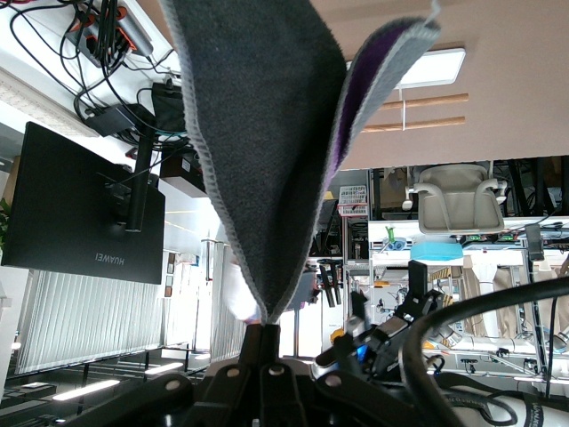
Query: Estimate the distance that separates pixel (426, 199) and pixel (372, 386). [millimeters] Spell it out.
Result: Two thousand four millimetres.
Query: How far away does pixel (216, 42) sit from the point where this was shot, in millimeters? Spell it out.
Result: One hundred thirty-four millimetres.
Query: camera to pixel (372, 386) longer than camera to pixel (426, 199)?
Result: No.
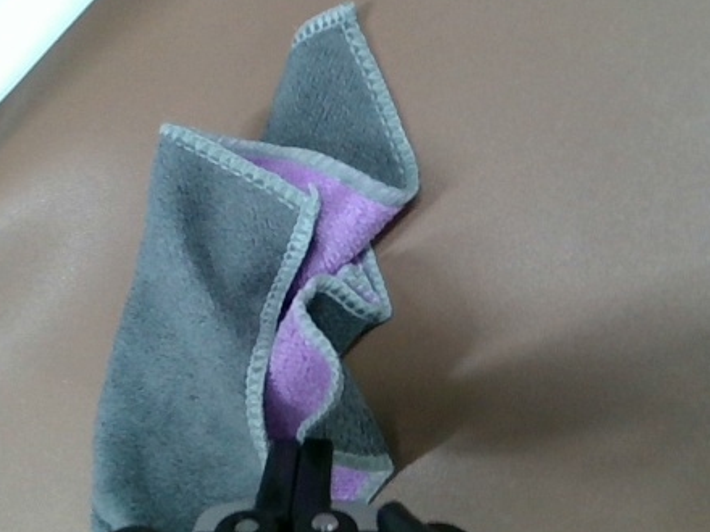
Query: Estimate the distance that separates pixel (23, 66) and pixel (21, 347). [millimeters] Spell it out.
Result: One hundred twenty-six millimetres.
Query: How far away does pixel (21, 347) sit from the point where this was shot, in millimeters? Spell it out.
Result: Two hundred fifty-six millimetres.
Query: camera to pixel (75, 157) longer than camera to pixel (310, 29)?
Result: Yes.
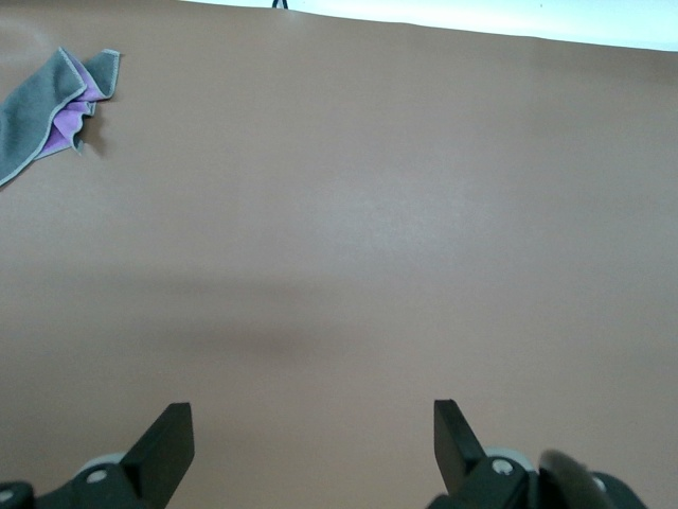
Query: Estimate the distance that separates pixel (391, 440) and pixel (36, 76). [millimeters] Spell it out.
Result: Seven hundred forty-three millimetres.
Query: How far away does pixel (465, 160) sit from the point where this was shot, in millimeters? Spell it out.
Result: Six hundred eighteen millimetres.
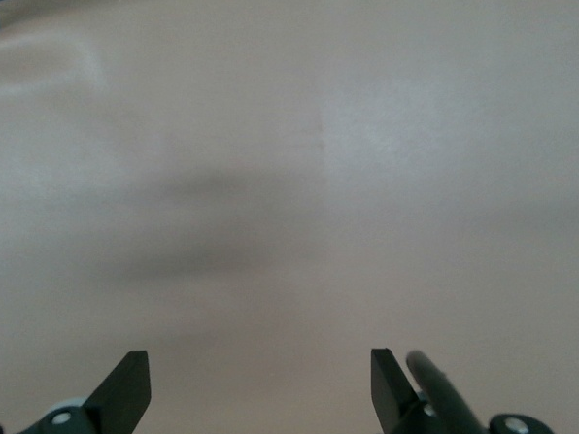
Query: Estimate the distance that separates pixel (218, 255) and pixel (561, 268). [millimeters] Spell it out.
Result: Four hundred sixty-seven millimetres.
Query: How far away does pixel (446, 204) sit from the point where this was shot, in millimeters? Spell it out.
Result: Four hundred ninety-nine millimetres.
